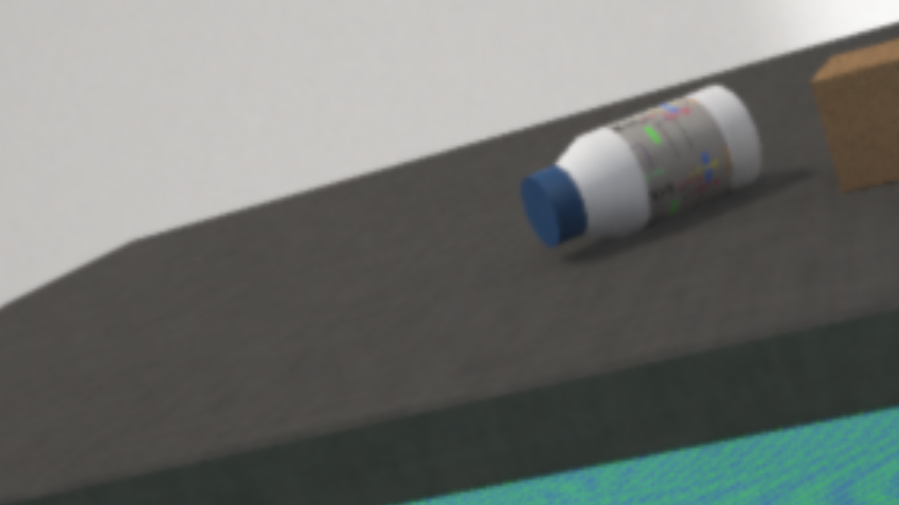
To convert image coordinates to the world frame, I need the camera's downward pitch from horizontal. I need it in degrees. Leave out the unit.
10
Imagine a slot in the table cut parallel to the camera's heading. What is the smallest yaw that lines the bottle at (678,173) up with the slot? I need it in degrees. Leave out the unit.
73
